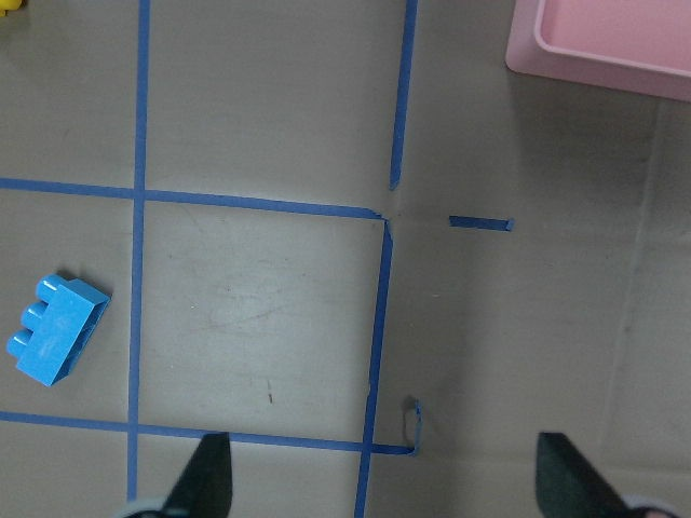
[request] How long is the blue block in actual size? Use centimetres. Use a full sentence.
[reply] End to end, the blue block spans about 10.4 cm.
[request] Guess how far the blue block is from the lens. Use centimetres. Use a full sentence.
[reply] As far as I can tell, the blue block is 46.8 cm from the camera.
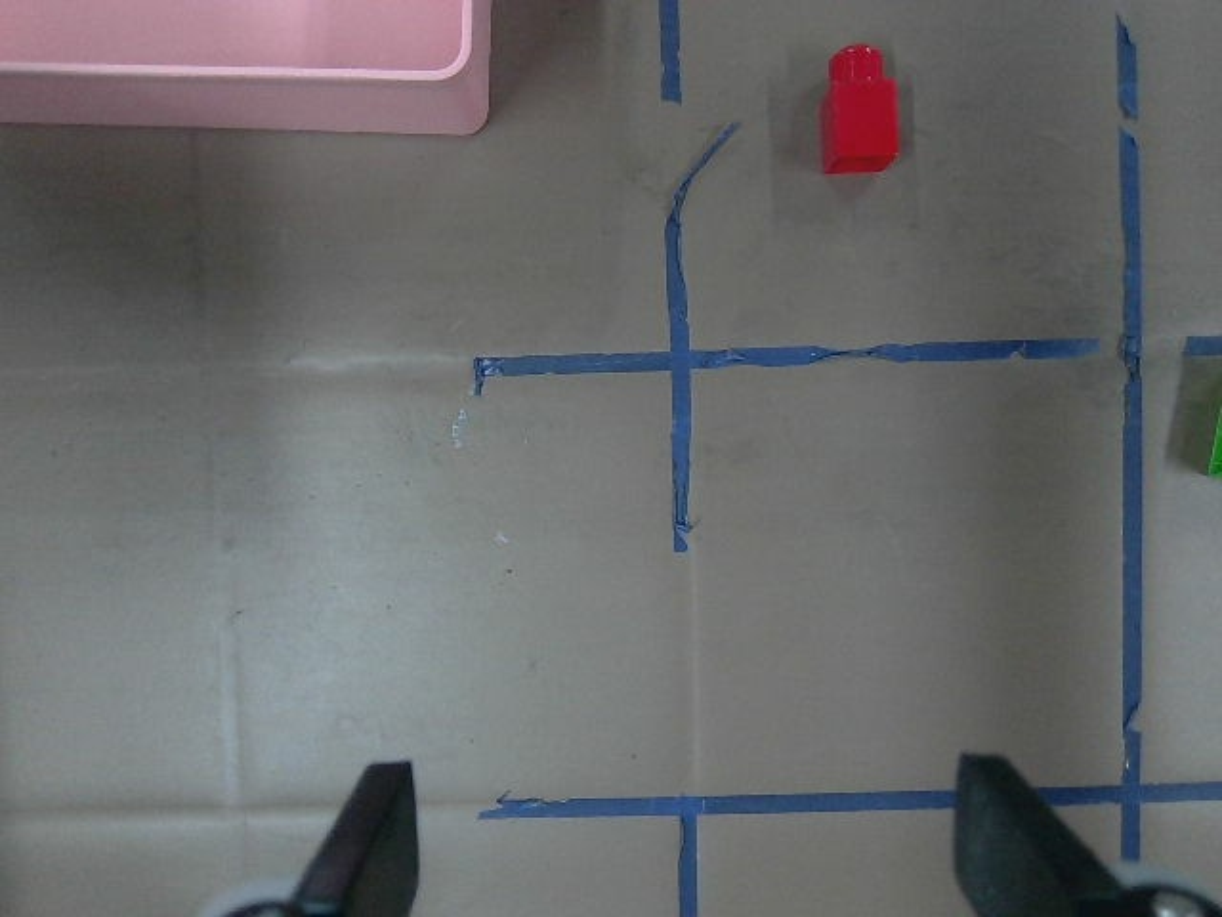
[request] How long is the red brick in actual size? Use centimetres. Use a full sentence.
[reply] End to end, the red brick spans about 6.1 cm.
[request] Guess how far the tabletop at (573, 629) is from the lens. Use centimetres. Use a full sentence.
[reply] As far as I can tell, the tabletop is 47.8 cm from the camera.
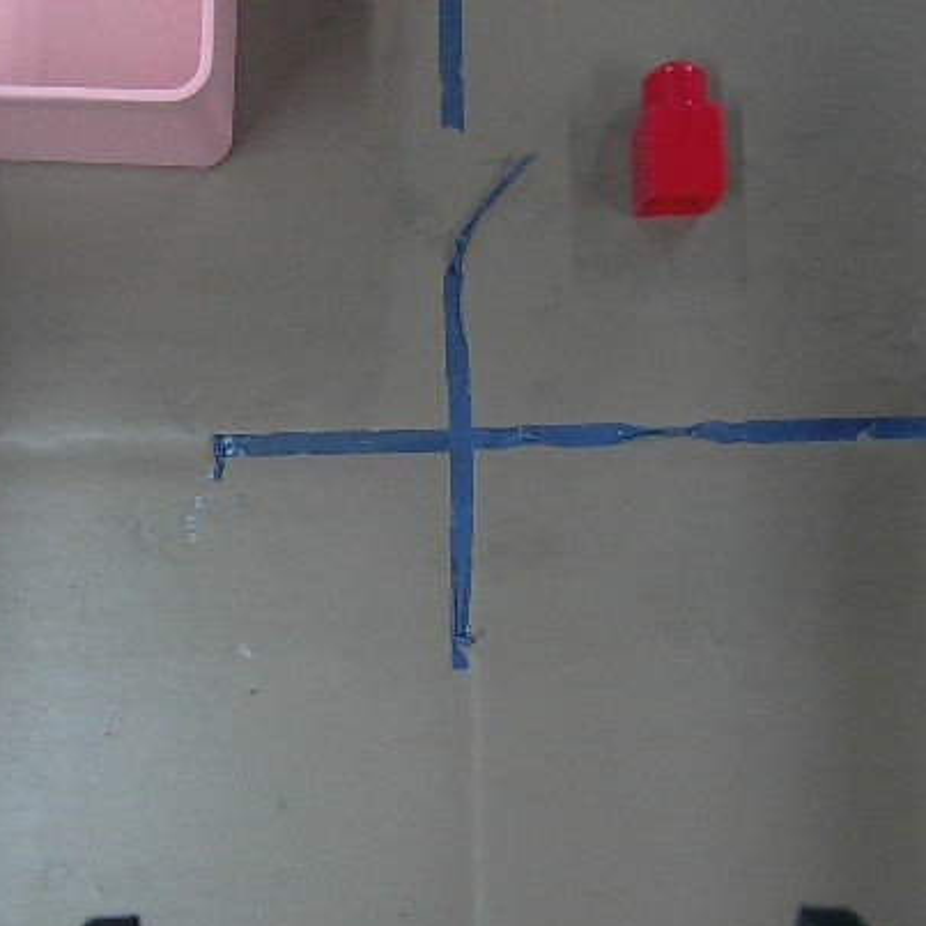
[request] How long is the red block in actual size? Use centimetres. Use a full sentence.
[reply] End to end, the red block spans about 6.3 cm.
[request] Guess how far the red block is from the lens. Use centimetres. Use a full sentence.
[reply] As far as I can tell, the red block is 43.4 cm from the camera.
